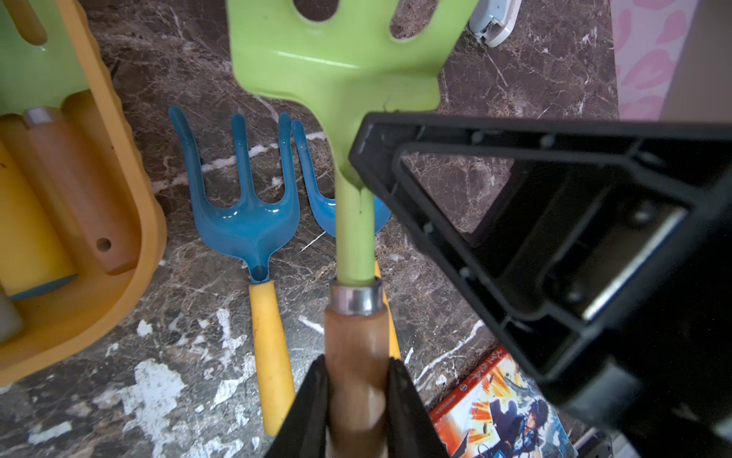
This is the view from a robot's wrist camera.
(1) How far is the spot at pixel column 149, row 100 to the hand rake at column 340, row 79?
Solution: approximately 6.1 in
(2) Guess how far the hand rake at column 340, row 79 is from the lens.
Solution: approximately 3.2 in
(3) How far is the spot at pixel column 472, row 199 to the spot at pixel column 178, row 202?
Solution: approximately 10.5 in
(4) which is deeper the spot at pixel column 339, row 290 or the spot at pixel column 171, row 359
Solution: the spot at pixel column 171, row 359
(5) What's the camera's distance to the spot at pixel column 98, row 347?
Solution: approximately 6.1 in
(6) Who's farther from the camera here, the spot at pixel column 472, row 199 or the spot at pixel column 149, row 100?
Solution: the spot at pixel column 472, row 199
(7) What's the depth of the spot at pixel column 56, row 84 in this frame?
Solution: approximately 5.5 in
